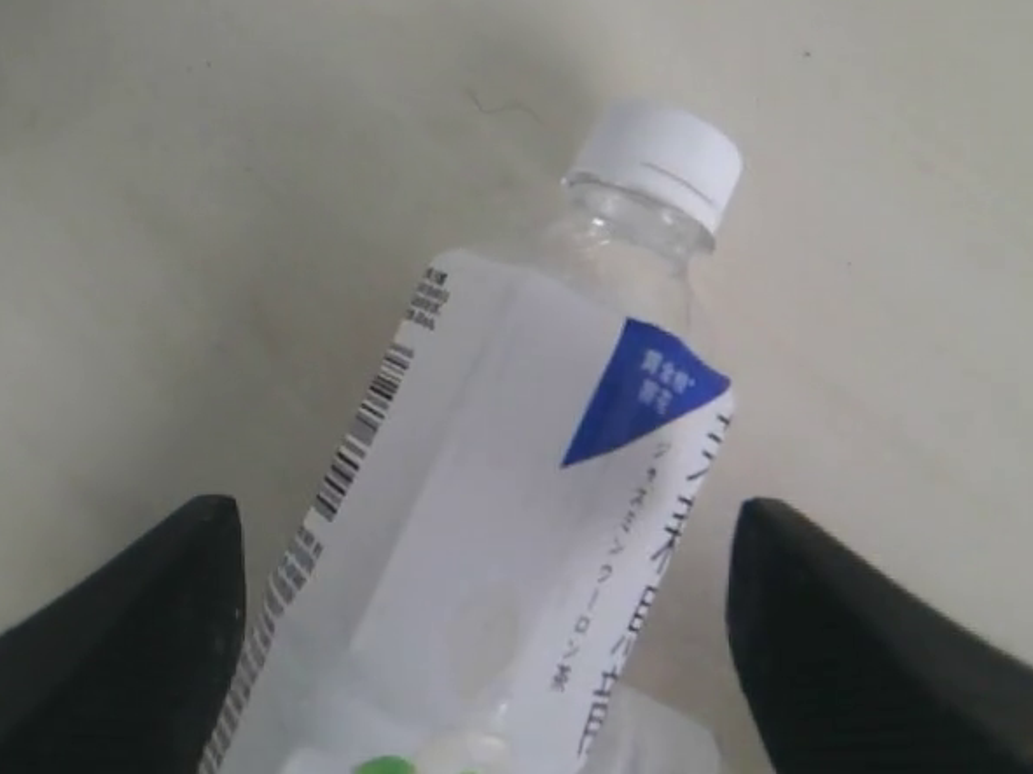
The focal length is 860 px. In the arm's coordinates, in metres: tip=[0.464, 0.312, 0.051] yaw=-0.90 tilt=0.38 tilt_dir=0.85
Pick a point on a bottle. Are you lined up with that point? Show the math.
Bottle: pixel (462, 589)
Going straight down, the gripper lands at: (499, 537)
Error right in the picture ~ -0.006 m
Error up in the picture ~ -0.007 m
Picture right, in the arm's axes = (cos(yaw), sin(yaw)) = (cos(-0.90), sin(-0.90)) = (0.622, -0.783)
Picture up, in the arm's axes = (-sin(yaw), cos(yaw)) = (0.783, 0.622)
Move = error right * picture right + error up * picture up = -0.006 * (0.622, -0.783) + (-0.007) * (0.783, 0.622) = (-0.009, 0.000) m
Target = tip + move = (0.464, 0.312) + (-0.009, 0.000) = (0.455, 0.312) m
Distance to move = sqrt((-0.009)**2 + 0.000**2) = 0.009 m
Lined up (within 0.02 m)? 0.009 < 0.02, so yes
